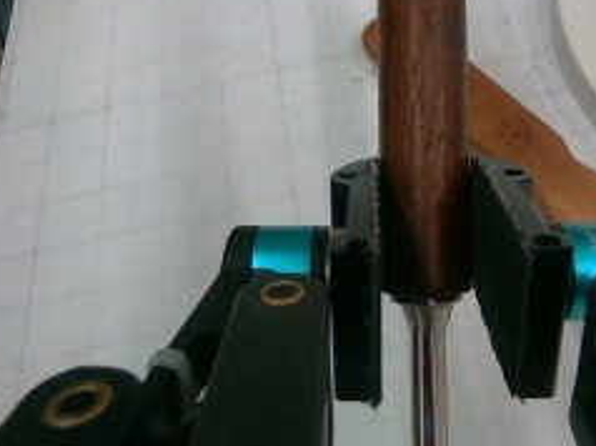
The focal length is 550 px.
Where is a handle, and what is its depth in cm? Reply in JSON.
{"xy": [421, 73], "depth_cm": 10.0}
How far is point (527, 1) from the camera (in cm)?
22.5
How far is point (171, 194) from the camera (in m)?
0.199
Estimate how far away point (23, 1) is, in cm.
26.0
